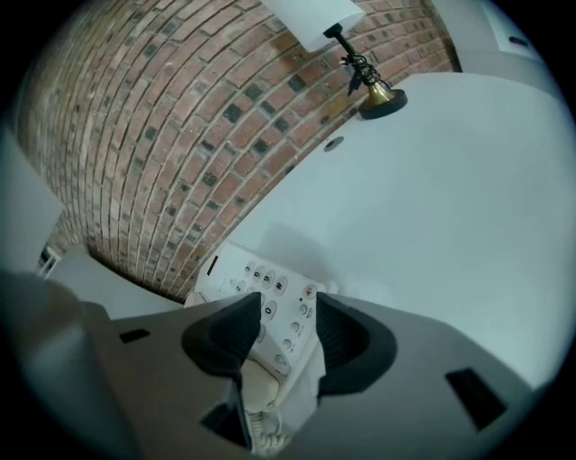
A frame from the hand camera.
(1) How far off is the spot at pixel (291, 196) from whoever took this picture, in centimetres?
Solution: 31.4 cm.
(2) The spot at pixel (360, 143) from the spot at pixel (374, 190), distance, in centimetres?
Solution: About 13.8 cm.
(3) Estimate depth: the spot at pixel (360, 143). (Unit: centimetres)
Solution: 23.2 cm from the camera.
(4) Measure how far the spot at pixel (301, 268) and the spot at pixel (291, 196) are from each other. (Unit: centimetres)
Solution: About 18.0 cm.
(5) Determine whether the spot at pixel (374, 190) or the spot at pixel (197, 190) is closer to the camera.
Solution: The spot at pixel (374, 190) is closer to the camera.
